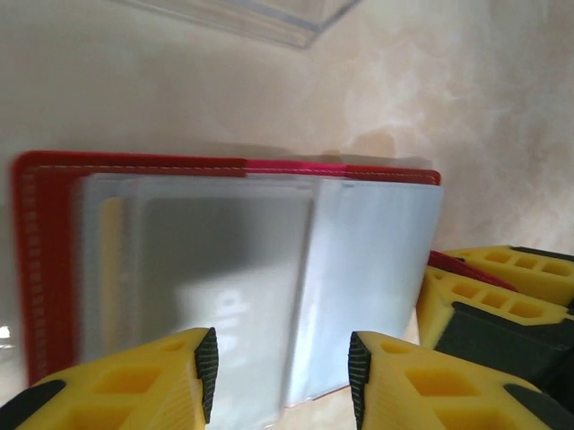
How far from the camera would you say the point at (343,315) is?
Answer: 140 millimetres.
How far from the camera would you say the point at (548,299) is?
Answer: 151 millimetres.
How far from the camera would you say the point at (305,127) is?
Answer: 121 millimetres.
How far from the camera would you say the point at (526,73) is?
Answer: 190 millimetres.
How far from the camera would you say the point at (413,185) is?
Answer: 140 millimetres.
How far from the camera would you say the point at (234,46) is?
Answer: 100 millimetres.
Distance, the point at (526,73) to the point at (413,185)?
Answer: 116 millimetres.
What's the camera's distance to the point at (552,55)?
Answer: 200 millimetres.
